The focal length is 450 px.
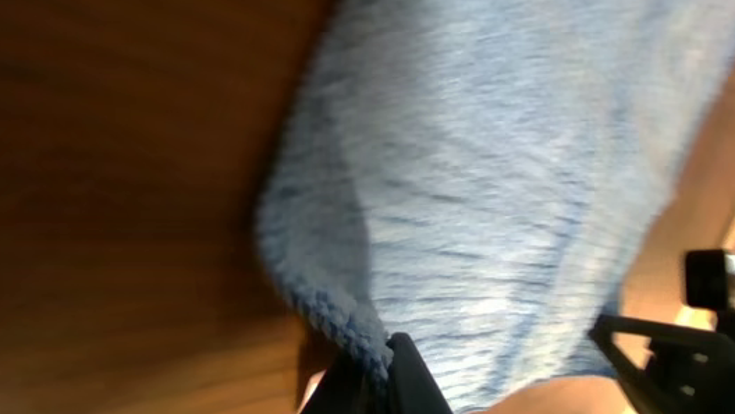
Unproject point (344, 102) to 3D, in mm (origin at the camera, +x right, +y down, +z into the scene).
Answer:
(-4, -20, 86)

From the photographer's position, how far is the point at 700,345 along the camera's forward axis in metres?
0.270

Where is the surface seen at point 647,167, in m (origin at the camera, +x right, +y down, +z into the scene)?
(0.155, -0.022, 0.245)

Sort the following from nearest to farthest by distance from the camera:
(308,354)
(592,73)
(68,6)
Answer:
(68,6), (308,354), (592,73)

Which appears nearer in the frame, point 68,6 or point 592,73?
point 68,6

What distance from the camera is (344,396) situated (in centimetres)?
6.6

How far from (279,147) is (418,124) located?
0.117ft

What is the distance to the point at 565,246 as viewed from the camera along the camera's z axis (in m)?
0.197

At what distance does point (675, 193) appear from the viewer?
1.059 feet

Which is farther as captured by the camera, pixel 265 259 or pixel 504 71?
pixel 504 71

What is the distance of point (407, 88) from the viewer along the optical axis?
0.314 feet

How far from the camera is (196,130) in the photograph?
70 mm

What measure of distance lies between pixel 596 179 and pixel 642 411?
189 millimetres

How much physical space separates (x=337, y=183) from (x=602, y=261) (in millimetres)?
204

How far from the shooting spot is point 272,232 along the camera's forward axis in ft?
0.283

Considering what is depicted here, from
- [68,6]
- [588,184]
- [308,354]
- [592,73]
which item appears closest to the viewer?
[68,6]

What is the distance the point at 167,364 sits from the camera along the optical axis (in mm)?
83

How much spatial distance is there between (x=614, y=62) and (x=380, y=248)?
122 mm

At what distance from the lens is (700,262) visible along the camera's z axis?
0.310 metres

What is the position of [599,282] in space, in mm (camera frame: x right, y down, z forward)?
(132, 43, 255)
